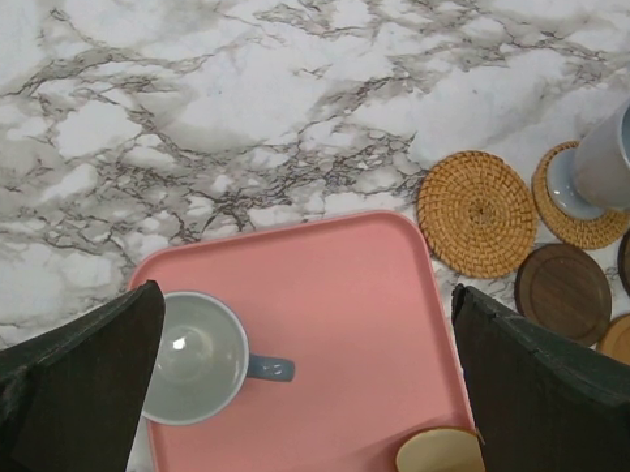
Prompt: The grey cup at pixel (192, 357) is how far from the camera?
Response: 11.9 inches

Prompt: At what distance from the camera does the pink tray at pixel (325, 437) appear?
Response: 14.1 inches

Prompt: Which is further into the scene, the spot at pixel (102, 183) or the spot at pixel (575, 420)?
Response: the spot at pixel (102, 183)

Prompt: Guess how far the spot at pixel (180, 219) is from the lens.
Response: 14.7 inches

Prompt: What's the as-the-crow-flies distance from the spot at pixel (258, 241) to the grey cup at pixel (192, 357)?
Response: 4.1 inches

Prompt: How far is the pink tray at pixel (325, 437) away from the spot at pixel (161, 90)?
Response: 11.1 inches

